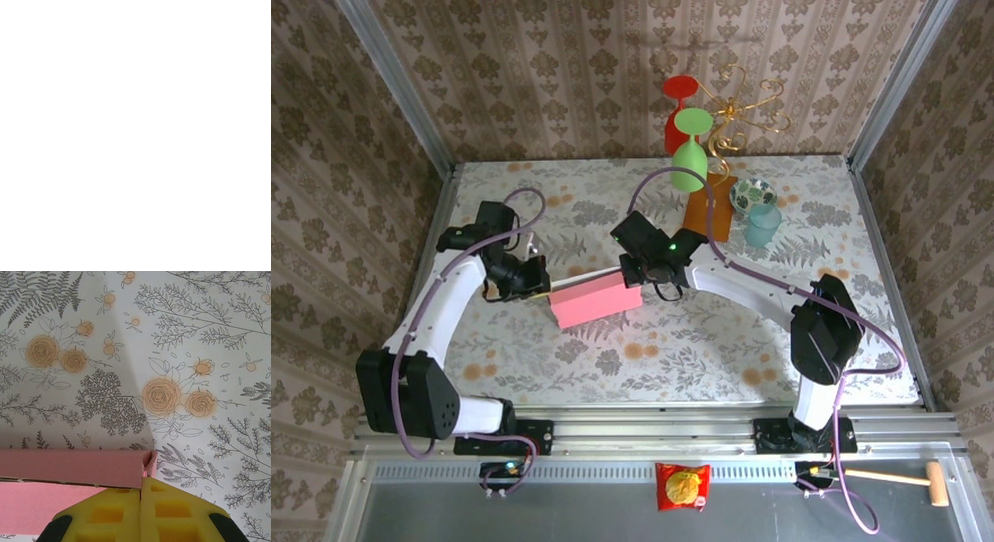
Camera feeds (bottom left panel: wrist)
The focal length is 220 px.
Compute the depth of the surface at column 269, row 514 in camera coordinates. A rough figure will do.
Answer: 0.21 m
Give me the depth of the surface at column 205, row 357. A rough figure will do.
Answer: 0.23 m
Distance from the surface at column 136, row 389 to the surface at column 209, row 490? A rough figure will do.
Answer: 0.13 m
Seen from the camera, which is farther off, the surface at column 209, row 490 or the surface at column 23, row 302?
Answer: The surface at column 23, row 302
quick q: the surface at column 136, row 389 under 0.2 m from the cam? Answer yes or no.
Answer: No
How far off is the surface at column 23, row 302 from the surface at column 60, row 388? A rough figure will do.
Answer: 0.12 m
